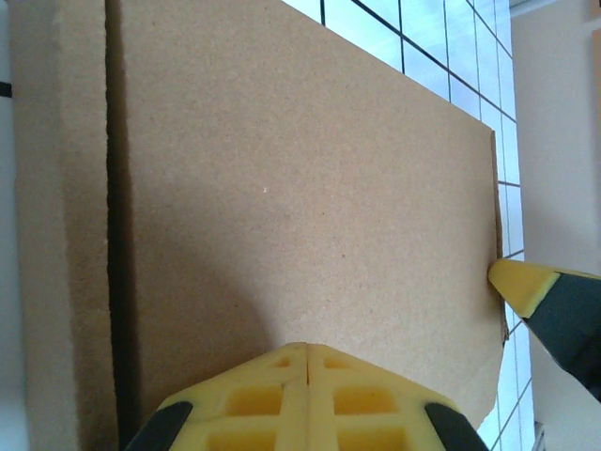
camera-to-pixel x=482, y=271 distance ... 24.4 cm
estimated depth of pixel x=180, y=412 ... 6.1 cm
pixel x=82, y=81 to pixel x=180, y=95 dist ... 2.0 cm
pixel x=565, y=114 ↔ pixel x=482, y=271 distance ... 50.6 cm
